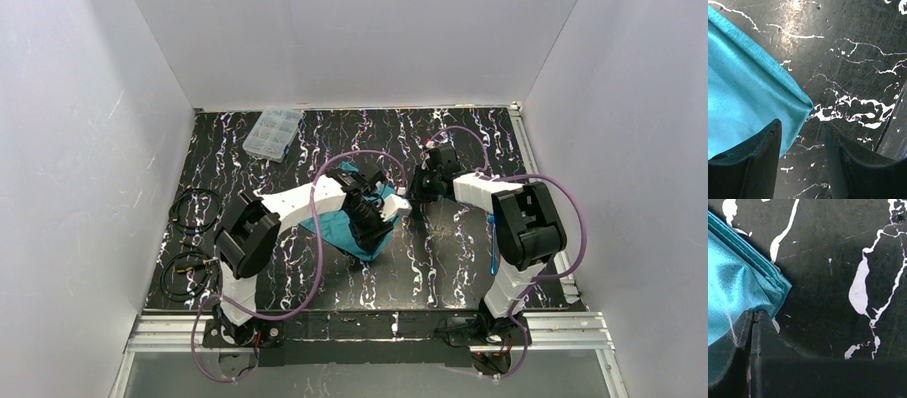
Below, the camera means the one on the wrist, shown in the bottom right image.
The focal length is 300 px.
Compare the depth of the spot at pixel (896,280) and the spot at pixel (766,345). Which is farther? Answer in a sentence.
Comparing the spot at pixel (896,280) with the spot at pixel (766,345), the object at greater depth is the spot at pixel (896,280).
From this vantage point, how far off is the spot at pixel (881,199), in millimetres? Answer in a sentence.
The spot at pixel (881,199) lies at roughly 124 millimetres from the camera.
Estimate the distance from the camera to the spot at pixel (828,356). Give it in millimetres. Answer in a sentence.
Along the camera's viewing axis, the spot at pixel (828,356) is 158 millimetres out.
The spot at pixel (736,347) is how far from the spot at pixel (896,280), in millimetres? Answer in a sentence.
The vector from the spot at pixel (896,280) to the spot at pixel (736,347) has a length of 75 millimetres.
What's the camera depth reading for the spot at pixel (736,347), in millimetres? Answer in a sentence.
The spot at pixel (736,347) has a depth from the camera of 94 millimetres.
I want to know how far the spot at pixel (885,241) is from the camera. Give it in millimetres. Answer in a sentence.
From where the picture was taken, the spot at pixel (885,241) is about 129 millimetres away.
